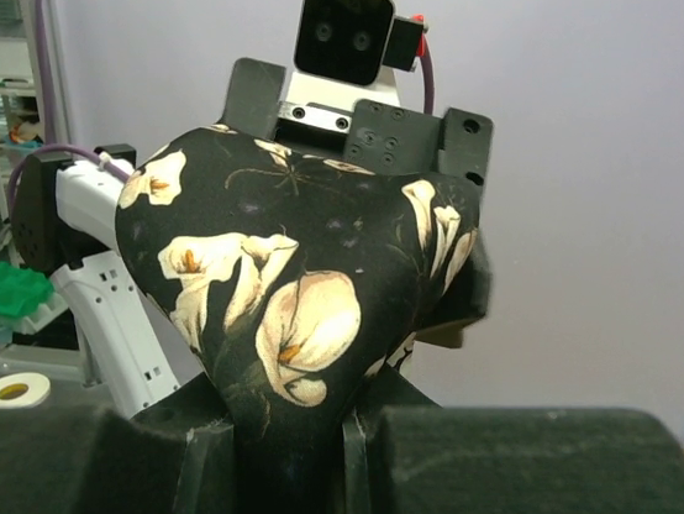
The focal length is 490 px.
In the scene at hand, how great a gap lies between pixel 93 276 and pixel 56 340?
1.873 m

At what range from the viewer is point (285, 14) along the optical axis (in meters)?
0.600

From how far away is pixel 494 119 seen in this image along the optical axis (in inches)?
24.34

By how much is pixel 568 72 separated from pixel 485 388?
461 mm

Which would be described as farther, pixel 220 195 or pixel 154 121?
pixel 154 121

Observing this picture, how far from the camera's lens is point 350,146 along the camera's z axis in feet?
0.682

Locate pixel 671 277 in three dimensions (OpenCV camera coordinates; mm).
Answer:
(450, 28, 670)

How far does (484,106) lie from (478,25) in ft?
0.313

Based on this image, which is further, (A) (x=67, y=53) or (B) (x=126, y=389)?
(A) (x=67, y=53)

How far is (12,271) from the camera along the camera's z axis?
6.938ft

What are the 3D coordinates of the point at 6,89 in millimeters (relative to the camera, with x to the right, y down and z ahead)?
(-1531, -764, 2145)

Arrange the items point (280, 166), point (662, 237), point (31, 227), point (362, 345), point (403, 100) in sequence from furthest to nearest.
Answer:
point (662, 237) → point (403, 100) → point (31, 227) → point (280, 166) → point (362, 345)

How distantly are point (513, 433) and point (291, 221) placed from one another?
6.1 cm

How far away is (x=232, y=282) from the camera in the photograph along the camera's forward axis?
7.8 centimetres

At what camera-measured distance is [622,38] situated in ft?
1.884

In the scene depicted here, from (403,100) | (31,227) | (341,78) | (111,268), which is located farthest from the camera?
(403,100)

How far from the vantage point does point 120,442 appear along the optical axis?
0.105 feet

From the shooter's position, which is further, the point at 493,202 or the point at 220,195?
the point at 493,202

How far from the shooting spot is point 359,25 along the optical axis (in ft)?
0.722

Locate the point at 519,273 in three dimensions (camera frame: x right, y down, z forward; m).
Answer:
(0.248, 0.023, 0.687)

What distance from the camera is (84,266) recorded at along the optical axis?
0.442m

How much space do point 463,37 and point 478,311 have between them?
55.3cm

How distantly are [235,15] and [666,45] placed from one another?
20.46 inches
